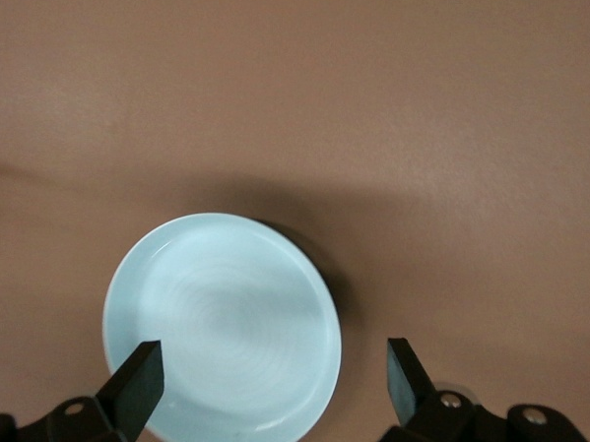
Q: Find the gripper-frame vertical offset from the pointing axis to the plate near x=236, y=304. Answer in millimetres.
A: You'd move 31 mm down.
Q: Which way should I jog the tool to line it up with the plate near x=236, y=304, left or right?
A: Left, I think.
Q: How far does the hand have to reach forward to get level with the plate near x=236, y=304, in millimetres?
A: About 130 mm.
